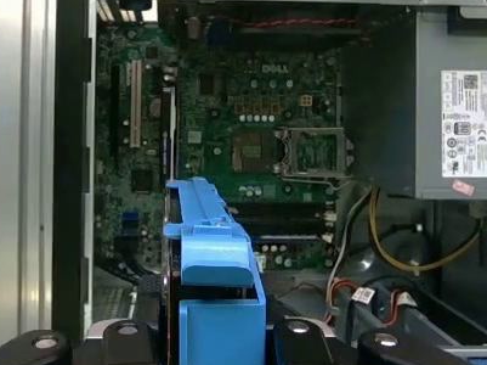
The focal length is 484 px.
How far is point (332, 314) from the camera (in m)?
0.46
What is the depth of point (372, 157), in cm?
41.9
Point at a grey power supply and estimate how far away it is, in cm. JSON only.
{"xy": [468, 119], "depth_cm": 34.7}
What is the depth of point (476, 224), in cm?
41.7
